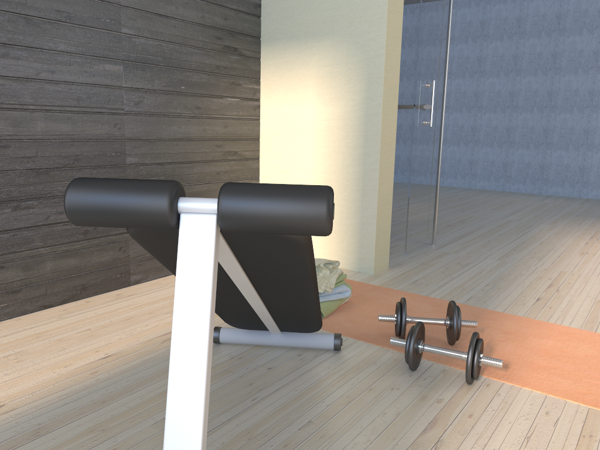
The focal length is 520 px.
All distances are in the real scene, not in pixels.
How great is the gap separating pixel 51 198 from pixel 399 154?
2529 mm

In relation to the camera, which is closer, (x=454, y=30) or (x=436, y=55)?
(x=436, y=55)

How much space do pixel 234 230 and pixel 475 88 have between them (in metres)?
7.61

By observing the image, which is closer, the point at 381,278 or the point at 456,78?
the point at 381,278

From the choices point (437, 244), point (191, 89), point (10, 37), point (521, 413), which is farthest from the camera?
point (437, 244)

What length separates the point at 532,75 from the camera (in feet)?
23.6

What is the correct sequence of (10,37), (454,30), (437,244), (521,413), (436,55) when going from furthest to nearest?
(454,30)
(437,244)
(436,55)
(10,37)
(521,413)

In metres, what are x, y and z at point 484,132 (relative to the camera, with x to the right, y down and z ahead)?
(2.72, -1.36, 7.68)

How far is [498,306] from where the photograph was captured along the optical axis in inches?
101

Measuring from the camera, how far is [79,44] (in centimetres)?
233

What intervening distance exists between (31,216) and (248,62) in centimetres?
163

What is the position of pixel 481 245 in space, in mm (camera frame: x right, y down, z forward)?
(1372, 153, 3933)

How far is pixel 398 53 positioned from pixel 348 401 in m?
2.07

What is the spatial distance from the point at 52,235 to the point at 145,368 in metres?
0.90

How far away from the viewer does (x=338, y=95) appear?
3.03 m

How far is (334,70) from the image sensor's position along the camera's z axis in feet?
9.92

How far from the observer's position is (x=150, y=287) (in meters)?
2.71

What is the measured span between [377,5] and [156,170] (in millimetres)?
1487

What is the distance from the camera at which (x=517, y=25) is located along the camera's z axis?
23.7 feet

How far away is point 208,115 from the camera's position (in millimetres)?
3019

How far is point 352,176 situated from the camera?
10.0 feet

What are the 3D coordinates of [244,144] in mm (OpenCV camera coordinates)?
(-352, -512, 3305)

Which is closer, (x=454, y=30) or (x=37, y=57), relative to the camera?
(x=37, y=57)
